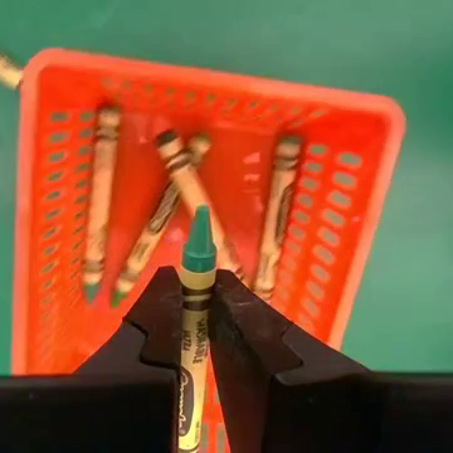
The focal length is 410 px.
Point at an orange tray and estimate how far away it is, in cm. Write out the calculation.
Location: (50, 189)
Endpoints: (16, 210), (377, 221)
Size in pixels = sqrt((377 - 16)**2 + (221 - 210)**2) = 361 px
Physical size ~ 11.4 cm
Distance from the camera = focal length * physical size / size in pixels = 410 * 11.4 / 361 = 12.9 cm
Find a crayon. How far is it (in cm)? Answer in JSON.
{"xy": [196, 267], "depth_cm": 9.4}
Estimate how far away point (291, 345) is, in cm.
6.7
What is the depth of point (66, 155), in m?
0.149
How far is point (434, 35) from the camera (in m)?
0.162
